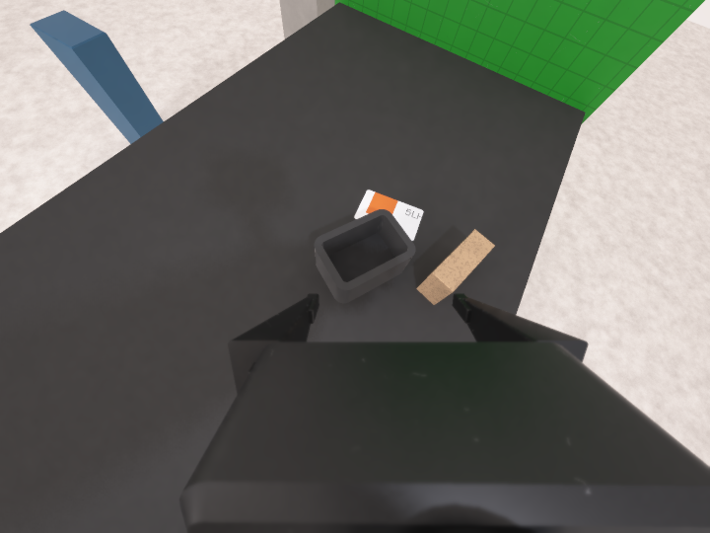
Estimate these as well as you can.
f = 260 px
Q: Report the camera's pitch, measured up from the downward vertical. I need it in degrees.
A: 24
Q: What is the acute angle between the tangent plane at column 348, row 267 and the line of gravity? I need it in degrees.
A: 90
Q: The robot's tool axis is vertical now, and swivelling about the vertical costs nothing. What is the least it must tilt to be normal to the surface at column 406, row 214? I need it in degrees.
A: 0
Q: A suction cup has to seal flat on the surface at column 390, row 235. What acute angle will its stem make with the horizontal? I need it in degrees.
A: 0
